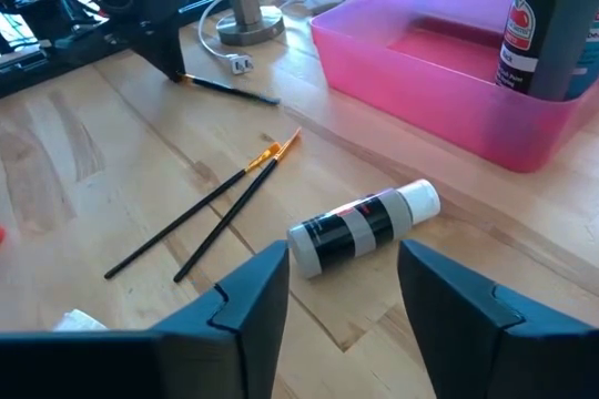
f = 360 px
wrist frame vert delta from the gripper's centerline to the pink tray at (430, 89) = Up 35 millimeters.
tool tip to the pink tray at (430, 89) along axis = 200 millimeters.
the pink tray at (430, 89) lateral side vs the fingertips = Right.
